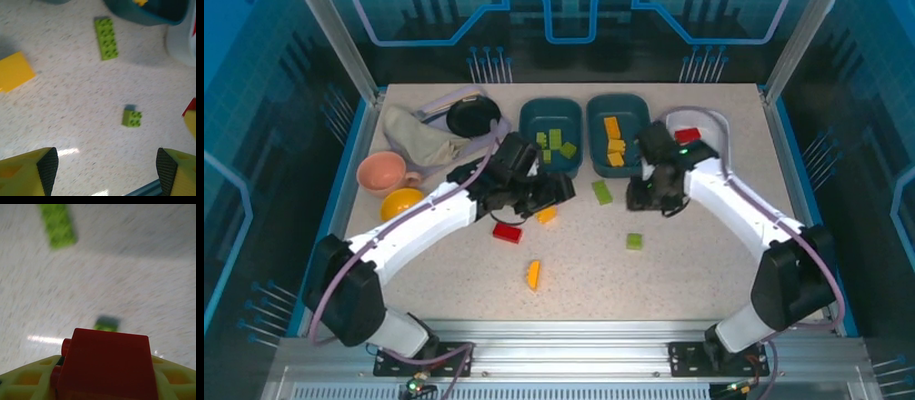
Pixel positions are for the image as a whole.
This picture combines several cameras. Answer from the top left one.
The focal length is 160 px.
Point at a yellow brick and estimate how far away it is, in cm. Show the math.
Pixel: (10, 71)
Edge pixels: (1, 59), (17, 86)
Size in pixels = sqrt((17 - 1)^2 + (86 - 59)^2) = 31 px
Real size ≈ 3.1 cm
Distance from the camera = focal length * real size / size in pixels = 160 * 3.1 / 31 = 16.0 cm
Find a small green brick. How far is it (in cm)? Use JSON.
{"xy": [132, 118], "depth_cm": 30.2}
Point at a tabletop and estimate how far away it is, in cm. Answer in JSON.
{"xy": [68, 106], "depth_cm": 24.5}
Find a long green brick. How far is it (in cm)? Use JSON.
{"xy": [106, 32], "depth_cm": 25.5}
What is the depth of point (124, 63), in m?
0.299
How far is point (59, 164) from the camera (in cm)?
24.9
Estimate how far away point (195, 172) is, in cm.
6.2
